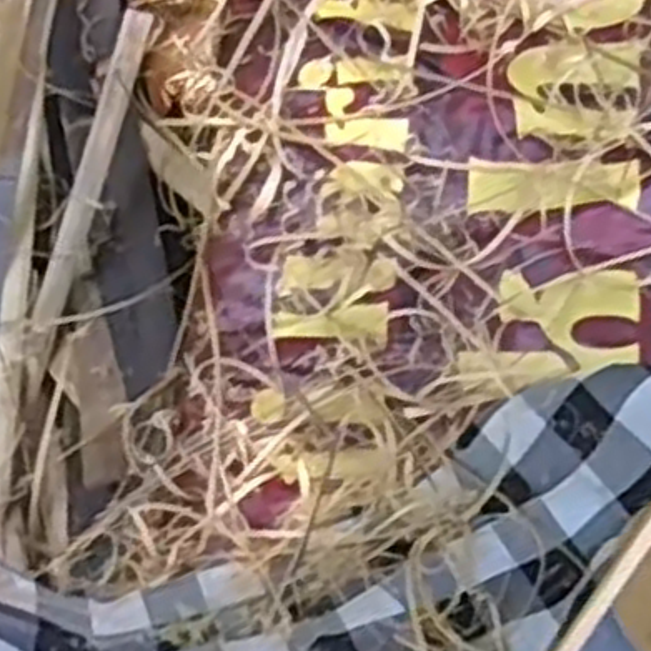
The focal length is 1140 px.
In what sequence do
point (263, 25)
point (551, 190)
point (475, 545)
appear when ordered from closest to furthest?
1. point (475, 545)
2. point (551, 190)
3. point (263, 25)

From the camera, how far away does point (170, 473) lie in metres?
0.656

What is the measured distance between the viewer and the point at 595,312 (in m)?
0.647

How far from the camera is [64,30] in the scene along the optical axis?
3.586ft

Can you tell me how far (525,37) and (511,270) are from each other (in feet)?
0.504

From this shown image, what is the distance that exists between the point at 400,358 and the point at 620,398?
0.136 metres

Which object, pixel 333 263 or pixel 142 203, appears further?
pixel 142 203

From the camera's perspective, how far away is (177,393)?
2.227ft

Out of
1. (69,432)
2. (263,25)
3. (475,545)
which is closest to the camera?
(475,545)

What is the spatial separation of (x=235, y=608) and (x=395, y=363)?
0.539ft

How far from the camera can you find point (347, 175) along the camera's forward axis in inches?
26.93

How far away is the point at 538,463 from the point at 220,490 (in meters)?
0.167

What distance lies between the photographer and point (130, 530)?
2.046 ft

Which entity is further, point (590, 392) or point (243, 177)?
point (243, 177)

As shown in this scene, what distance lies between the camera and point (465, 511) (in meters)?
0.583

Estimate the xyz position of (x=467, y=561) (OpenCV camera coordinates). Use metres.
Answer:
(0.069, 0.114, 0.565)

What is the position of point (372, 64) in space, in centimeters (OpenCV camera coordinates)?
(3.0, -16.6, 71.1)

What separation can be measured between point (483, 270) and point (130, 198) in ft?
1.375

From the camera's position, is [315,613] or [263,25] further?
[263,25]

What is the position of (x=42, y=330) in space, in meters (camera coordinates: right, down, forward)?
(-0.230, 0.003, 0.941)

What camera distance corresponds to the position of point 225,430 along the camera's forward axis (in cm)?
62.7

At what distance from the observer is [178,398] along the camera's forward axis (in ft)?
2.223

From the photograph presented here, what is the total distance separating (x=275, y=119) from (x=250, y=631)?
314 mm
